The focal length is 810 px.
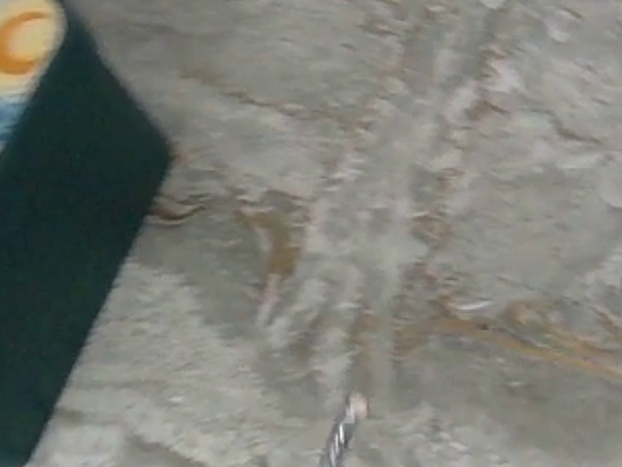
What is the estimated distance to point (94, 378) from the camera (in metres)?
0.260

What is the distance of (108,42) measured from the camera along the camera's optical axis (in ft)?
1.022

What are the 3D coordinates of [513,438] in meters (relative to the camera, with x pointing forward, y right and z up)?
(0.224, 0.057, -0.058)

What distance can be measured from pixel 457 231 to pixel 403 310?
0.030 m

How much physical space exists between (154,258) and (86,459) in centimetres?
6.6

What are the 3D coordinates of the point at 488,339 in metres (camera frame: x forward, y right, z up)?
(0.236, 0.052, -0.031)

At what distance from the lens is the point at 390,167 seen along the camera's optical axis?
265 mm

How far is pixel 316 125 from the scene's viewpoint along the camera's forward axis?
27.7 cm

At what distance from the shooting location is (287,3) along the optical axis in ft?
0.984

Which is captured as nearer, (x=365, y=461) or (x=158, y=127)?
(x=365, y=461)

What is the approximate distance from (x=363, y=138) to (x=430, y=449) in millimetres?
104

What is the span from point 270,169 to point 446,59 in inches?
2.80

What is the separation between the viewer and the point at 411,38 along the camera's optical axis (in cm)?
28.2

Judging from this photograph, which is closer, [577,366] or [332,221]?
[577,366]

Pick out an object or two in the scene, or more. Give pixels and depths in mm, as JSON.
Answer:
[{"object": "key", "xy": [338, 445], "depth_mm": 232}]

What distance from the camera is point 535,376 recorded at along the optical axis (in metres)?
0.229

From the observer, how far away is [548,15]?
273mm

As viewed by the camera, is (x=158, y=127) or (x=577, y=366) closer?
(x=577, y=366)
